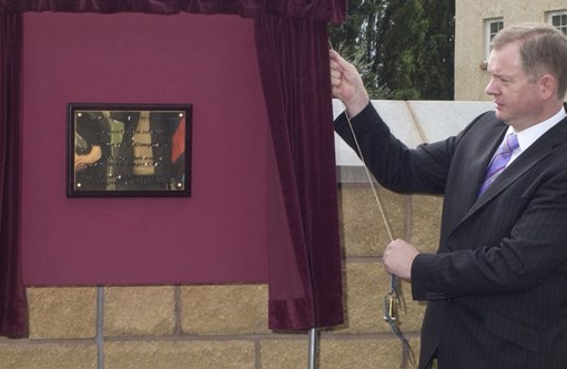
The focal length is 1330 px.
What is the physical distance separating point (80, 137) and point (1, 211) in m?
0.29

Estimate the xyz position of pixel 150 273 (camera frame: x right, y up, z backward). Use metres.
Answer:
(-0.36, -0.24, -3.59)

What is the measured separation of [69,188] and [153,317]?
61 cm

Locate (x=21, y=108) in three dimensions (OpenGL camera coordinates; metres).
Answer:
(-0.69, 0.20, -3.47)

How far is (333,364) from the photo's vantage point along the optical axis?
409 cm

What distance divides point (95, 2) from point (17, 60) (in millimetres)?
255

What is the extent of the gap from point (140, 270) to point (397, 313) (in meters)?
0.77

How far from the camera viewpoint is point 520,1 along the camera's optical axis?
97.6ft

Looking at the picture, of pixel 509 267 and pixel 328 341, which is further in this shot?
pixel 328 341

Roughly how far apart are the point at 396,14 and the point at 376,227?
32204mm

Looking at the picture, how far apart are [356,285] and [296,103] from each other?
0.77 meters

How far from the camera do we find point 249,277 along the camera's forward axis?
3.66 metres

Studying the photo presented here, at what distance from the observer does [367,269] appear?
13.5ft

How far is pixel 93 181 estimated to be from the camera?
353cm

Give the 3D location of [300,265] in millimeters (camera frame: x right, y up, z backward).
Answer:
(45, -218, -3569)

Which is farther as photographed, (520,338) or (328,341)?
(328,341)

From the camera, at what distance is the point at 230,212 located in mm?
3639

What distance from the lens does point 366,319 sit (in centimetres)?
412

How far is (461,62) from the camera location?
31.7 metres

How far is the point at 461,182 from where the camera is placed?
12.1 ft
